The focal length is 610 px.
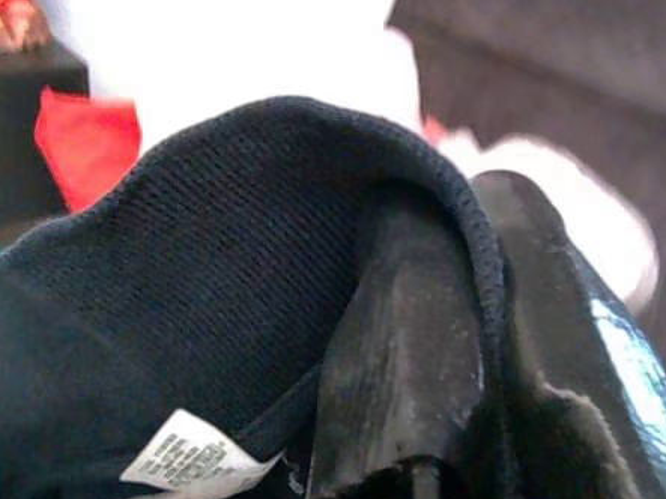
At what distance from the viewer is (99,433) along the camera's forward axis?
11.2 cm

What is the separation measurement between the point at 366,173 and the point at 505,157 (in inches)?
27.10

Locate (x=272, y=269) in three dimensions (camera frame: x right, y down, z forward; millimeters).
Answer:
(-9, 3, 97)

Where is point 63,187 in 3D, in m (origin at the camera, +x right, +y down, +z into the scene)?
(-0.348, -0.082, 0.804)

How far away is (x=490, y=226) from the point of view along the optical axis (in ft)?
0.219

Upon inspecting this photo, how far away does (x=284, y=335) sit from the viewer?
0.332 ft

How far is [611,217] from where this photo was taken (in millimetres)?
662

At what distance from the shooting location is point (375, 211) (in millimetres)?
82

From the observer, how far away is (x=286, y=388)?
0.105 metres

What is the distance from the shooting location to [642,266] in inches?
25.45

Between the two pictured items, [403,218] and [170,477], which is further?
[170,477]

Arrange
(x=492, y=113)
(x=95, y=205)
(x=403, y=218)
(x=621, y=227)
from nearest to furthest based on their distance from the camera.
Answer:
1. (x=403, y=218)
2. (x=95, y=205)
3. (x=621, y=227)
4. (x=492, y=113)

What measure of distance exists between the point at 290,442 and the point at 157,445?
2.4cm

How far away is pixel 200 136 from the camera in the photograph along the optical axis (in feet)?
0.286

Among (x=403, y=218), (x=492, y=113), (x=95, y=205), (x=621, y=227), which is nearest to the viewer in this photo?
(x=403, y=218)

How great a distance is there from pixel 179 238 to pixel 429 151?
0.138ft

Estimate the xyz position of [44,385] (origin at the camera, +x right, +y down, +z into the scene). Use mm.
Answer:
(-50, 24, 110)

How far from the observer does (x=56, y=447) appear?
11.4 centimetres

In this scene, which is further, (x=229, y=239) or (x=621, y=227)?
(x=621, y=227)

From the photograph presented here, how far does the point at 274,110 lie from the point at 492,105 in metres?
0.906

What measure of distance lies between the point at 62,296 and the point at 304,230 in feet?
0.141

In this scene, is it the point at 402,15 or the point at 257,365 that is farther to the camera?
the point at 402,15
